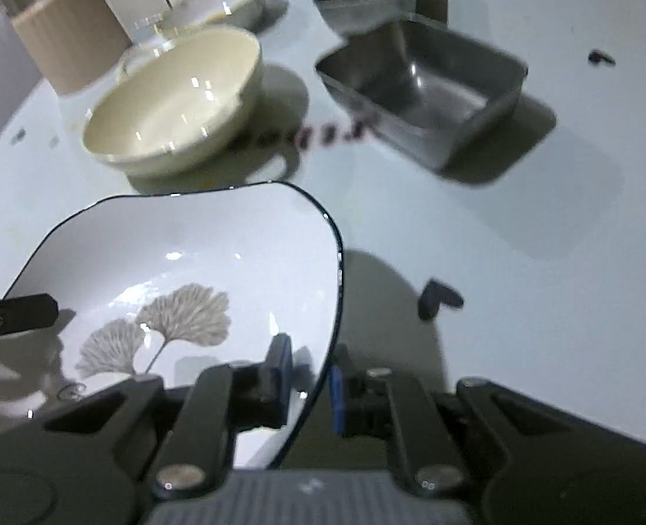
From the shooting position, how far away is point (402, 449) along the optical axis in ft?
0.214

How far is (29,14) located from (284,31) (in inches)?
14.23

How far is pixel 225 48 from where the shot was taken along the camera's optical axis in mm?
372

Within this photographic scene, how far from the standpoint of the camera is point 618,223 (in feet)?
0.718

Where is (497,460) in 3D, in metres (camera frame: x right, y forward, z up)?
(0.029, 0.063, -0.033)

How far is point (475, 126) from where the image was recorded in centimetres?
24.8

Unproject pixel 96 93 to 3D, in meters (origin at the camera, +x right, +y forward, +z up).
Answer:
(-0.308, 0.510, 0.230)

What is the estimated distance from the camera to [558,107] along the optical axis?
279 millimetres

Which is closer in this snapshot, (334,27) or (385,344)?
(385,344)

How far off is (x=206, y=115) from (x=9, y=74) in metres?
0.982

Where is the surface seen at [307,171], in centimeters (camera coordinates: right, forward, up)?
(-1.1, 30.7, 6.5)

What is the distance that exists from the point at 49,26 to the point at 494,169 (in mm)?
575

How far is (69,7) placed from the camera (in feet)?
1.460

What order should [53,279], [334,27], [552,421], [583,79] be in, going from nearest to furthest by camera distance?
[552,421]
[53,279]
[583,79]
[334,27]

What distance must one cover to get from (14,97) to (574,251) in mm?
1301

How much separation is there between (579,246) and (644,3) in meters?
0.376

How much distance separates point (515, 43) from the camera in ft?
1.091

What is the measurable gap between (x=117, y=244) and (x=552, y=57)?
0.363 metres

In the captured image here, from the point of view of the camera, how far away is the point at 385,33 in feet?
1.038

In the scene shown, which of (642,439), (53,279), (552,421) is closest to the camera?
(552,421)

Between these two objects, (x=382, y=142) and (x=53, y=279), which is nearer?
(x=53, y=279)

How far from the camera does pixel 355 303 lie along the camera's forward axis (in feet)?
0.790
